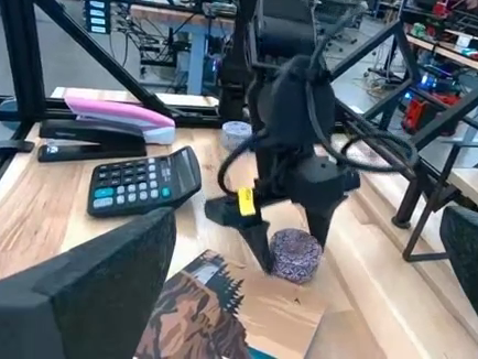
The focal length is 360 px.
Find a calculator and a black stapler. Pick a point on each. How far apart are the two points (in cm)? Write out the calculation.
Calculator: pixel (139, 186), depth: about 48.8 cm
Black stapler: pixel (119, 139), depth: about 58.8 cm
Offset in the image plane: about 10.1 cm
Depth offset = 58.8 - 48.8 = 10.0 cm
Total distance = sqrt(offset in the image plane^2 + depth offset^2) = sqrt(10.1^2 + 10.0^2) = 14.2 cm
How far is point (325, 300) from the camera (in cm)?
41.0
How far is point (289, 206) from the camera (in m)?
0.558
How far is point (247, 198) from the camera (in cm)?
37.0
